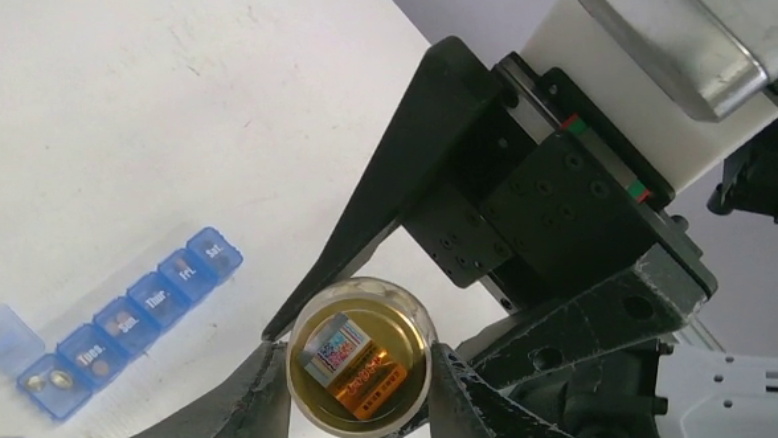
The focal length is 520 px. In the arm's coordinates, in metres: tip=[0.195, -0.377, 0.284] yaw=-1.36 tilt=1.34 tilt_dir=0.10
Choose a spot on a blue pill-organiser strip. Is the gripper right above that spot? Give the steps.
Blue pill-organiser strip: pixel (135, 314)
Where the gripper would land: (362, 353)
Gap right in the picture ≈ -0.064 m
Gap up in the picture ≈ 0.089 m
Picture right, in the arm's axes = (cos(yaw), sin(yaw)) = (cos(-1.36), sin(-1.36)) = (0.209, -0.978)
Picture up, in the arm's axes = (-sin(yaw), cos(yaw)) = (0.978, 0.209)
Move = gap right · picture right + gap up · picture up = -0.064 · (0.209, -0.978) + 0.089 · (0.978, 0.209) = (0.074, 0.081) m
Goal = tip + move = (0.195, -0.377) + (0.074, 0.081) = (0.269, -0.296) m
Length of the move = √(0.074² + 0.081²) = 0.110 m
Lined up (within 0.02 m)? 0.110 ≥ 0.02, so no
